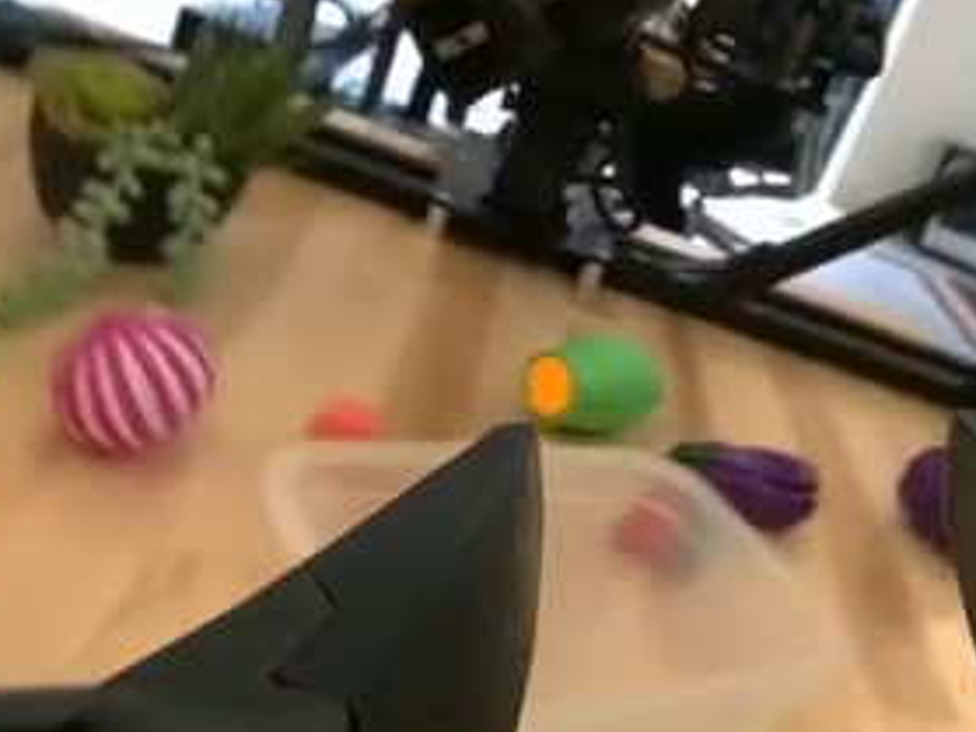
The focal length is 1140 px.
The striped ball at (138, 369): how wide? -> Around 5.3 centimeters
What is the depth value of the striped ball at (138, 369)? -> Around 38.4 centimeters
